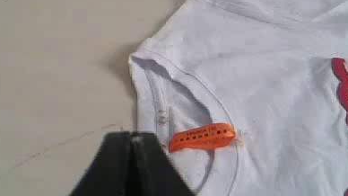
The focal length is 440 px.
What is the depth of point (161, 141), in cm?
34.7
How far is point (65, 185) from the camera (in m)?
0.310
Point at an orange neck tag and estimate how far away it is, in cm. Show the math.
Position in the image: (201, 137)
Edges: (198, 127), (204, 149)
Apparent size = √((204 − 198)² + (149 − 127)²) = 23 px
Real size ≈ 1.7 cm
Depth = focal length × real size ÷ apparent size = 440 × 1.7 ÷ 23 = 32.5 cm
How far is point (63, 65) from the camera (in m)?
0.416
